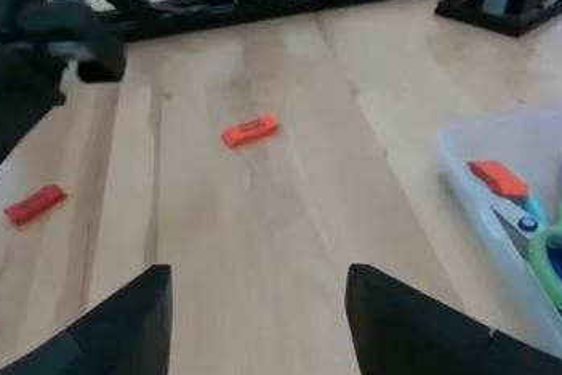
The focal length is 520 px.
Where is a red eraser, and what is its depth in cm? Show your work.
Pixel: (36, 204)
Endpoints: (9, 220), (61, 189)
Size in the image = √((61 - 9)² + (220 - 189)²) = 61 px
Real size ≈ 4.9 cm
Depth = focal length · real size / size in the image = 520 · 4.9 / 61 = 41.8 cm
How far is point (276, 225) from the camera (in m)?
0.381
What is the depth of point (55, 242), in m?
0.402
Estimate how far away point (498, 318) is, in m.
0.297
